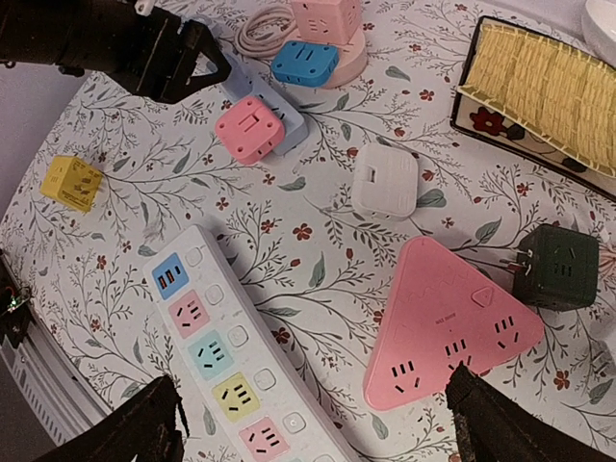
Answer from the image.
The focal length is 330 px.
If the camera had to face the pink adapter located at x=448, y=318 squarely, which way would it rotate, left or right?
right
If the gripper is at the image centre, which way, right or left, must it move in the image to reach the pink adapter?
right
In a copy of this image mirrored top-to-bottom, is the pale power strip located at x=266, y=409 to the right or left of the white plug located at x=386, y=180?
left
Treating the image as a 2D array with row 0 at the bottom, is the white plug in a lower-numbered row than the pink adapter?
no
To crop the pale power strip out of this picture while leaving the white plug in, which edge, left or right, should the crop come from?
left
